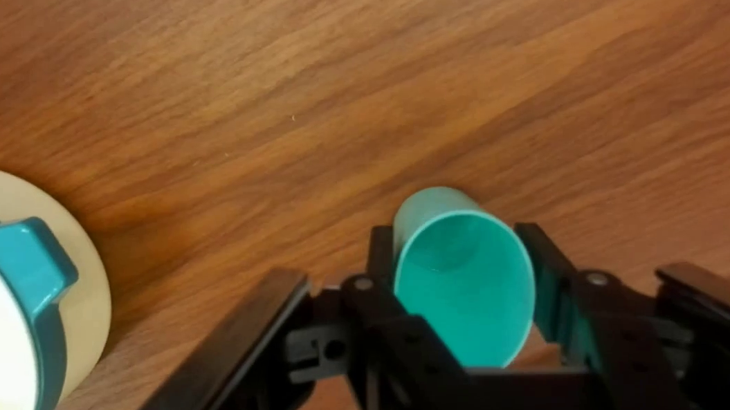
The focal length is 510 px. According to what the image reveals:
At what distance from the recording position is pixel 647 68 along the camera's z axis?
0.648 ft

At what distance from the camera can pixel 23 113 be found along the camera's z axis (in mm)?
223

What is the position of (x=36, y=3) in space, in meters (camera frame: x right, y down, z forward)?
(-0.135, -0.083, 0.211)

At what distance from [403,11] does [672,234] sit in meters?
0.145

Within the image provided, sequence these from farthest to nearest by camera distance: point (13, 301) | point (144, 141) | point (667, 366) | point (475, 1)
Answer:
point (144, 141) > point (475, 1) > point (13, 301) > point (667, 366)

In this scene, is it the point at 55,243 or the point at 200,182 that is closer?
the point at 55,243

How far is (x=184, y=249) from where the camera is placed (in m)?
0.234

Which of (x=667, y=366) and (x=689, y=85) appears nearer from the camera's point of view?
(x=667, y=366)

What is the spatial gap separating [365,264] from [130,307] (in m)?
0.115

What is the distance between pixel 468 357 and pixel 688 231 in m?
0.116

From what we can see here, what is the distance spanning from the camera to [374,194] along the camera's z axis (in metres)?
0.219

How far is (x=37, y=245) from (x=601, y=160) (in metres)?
0.213

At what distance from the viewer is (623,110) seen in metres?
0.202

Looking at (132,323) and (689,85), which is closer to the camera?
(689,85)

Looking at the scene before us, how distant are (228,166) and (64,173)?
7.6cm

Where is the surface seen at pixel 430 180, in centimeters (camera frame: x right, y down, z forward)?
(2.8, -1.1, 21.6)

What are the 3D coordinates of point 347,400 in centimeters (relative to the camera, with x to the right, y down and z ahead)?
(-0.9, 9.5, 24.6)

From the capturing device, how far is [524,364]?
0.763ft

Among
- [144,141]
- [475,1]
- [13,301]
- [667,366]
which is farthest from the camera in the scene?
[144,141]

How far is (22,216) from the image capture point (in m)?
0.201

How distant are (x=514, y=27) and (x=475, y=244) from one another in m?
0.087

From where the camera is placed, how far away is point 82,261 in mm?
219

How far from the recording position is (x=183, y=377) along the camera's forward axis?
9.2 centimetres
